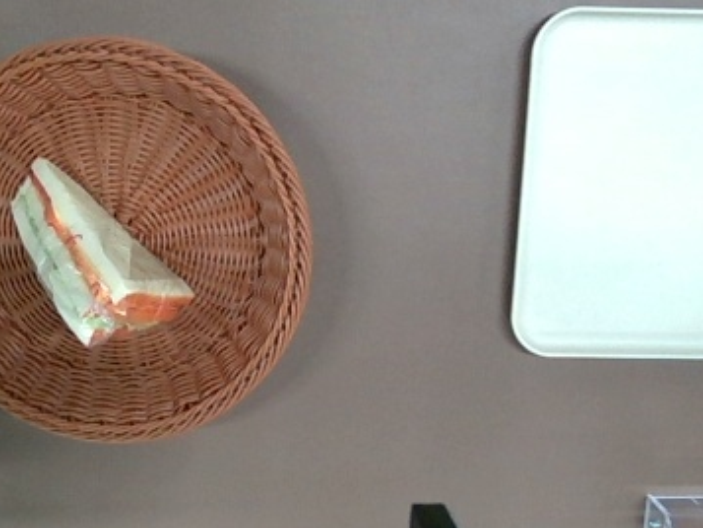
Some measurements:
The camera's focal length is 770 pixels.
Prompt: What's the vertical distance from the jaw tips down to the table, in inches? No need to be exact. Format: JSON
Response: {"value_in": 17}

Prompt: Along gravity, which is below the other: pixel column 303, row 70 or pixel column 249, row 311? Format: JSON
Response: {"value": "pixel column 303, row 70"}

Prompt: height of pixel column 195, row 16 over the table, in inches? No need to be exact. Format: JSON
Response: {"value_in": 0}

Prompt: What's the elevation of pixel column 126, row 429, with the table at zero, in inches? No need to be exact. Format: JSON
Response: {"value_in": 2}

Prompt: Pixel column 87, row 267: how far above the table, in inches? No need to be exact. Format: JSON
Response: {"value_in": 4}

